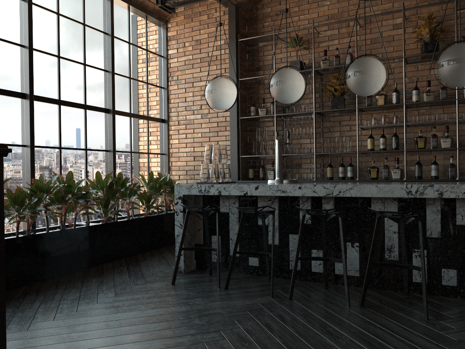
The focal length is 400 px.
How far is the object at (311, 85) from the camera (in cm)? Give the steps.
Opposite edges: (311, 79), (310, 93)
Actual size ≈ 20.1 cm
Size in pixels = √((311 - 310)² + (93 - 79)²) = 14 px
Distance = focal length · actual size / size in pixels = 400 · 20.1 / 14 = 574.3 cm
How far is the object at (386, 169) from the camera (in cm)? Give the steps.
Opposite edges: (386, 157), (386, 179)
Actual size ≈ 28.6 cm
Size in pixels = 179 - 157 = 22 px
Distance = focal length · actual size / size in pixels = 400 · 28.6 / 22 = 520.0 cm
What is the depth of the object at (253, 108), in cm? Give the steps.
Opposite edges: (253, 98), (253, 116)
Actual size ≈ 27.3 cm
Size in pixels = 116 - 98 = 18 px
Distance = focal length · actual size / size in pixels = 400 · 27.3 / 18 = 606.7 cm
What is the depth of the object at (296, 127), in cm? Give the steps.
Opposite edges: (295, 117), (295, 135)
Actual size ≈ 25.3 cm
Size in pixels = 135 - 117 = 18 px
Distance = focal length · actual size / size in pixels = 400 · 25.3 / 18 = 562.2 cm
